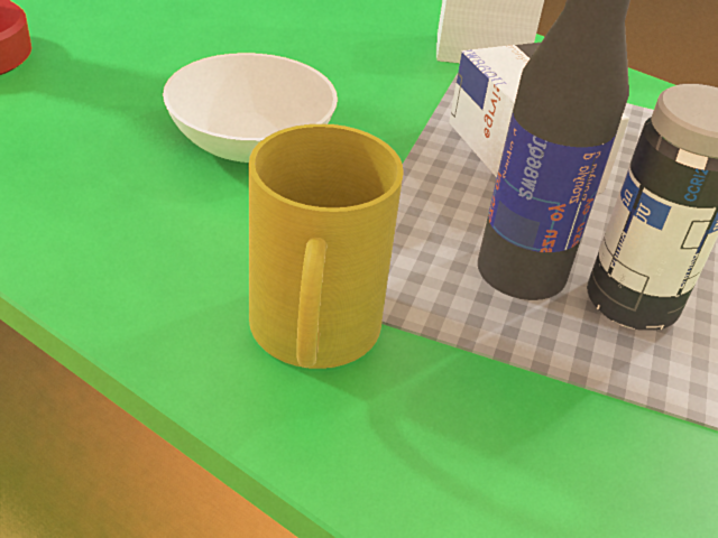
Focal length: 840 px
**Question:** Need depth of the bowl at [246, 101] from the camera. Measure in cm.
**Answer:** 67.2 cm

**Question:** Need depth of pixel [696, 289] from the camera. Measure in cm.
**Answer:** 55.4 cm

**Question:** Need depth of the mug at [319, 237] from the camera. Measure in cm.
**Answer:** 41.1 cm

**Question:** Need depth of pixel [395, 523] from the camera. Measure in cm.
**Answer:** 40.6 cm

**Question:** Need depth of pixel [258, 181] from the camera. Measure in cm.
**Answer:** 41.4 cm

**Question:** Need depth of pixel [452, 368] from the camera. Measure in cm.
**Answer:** 48.6 cm

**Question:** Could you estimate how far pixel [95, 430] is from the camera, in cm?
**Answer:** 142.2 cm

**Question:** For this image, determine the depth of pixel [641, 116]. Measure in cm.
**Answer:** 72.4 cm

